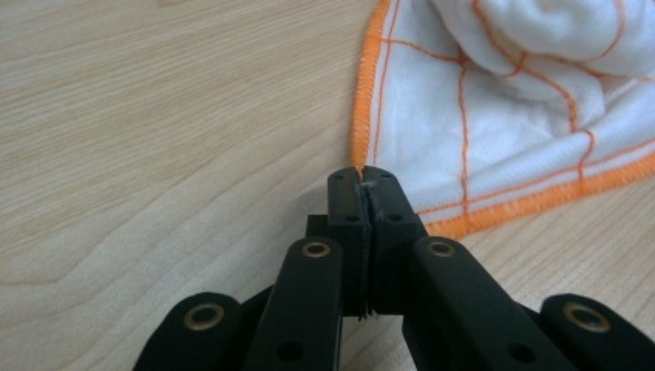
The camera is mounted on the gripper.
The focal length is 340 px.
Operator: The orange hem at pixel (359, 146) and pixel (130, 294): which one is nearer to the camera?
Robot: pixel (130, 294)
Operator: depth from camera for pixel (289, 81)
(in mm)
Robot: about 141 millimeters
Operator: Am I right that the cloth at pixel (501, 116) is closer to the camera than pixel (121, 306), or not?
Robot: no
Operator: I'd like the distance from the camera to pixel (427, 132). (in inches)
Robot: about 5.2 inches
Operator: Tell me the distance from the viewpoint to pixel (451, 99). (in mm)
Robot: about 139 millimeters
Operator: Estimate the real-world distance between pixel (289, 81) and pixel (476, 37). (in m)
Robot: about 0.080 meters
